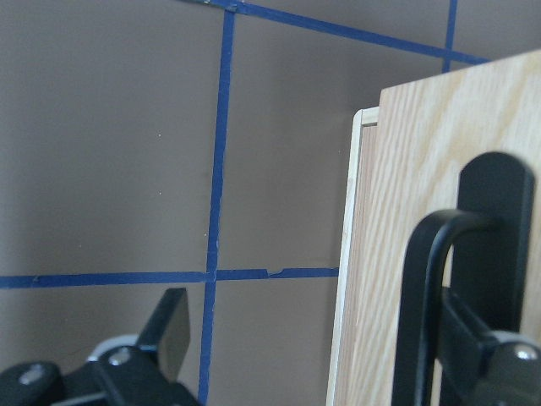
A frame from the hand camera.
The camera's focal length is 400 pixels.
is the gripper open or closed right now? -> it's open, with a wide gap between its two fingers.
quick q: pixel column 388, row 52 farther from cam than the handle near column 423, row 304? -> yes
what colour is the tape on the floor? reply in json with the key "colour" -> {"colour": "blue"}
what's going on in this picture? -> an open black gripper is next to a light wooden piece with a black handle, over a grey surface marked with lines of tape.
